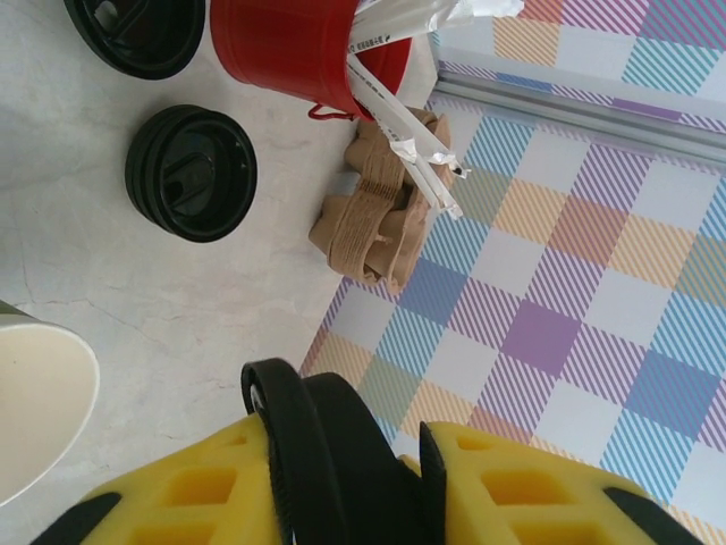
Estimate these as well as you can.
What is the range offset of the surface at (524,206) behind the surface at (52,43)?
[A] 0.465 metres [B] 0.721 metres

[A] 0.465 metres

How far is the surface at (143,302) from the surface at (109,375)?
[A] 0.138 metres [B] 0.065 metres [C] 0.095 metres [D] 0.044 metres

[B] 0.065 metres

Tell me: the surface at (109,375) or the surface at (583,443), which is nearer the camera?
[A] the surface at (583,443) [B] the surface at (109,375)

[B] the surface at (109,375)

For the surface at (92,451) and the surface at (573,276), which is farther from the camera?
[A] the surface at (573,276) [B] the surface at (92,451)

[A] the surface at (573,276)

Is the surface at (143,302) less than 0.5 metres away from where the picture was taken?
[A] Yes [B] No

[A] Yes

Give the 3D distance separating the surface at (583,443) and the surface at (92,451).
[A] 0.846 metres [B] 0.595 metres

[B] 0.595 metres

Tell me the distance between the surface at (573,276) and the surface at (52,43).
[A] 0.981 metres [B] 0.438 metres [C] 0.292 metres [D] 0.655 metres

[D] 0.655 metres

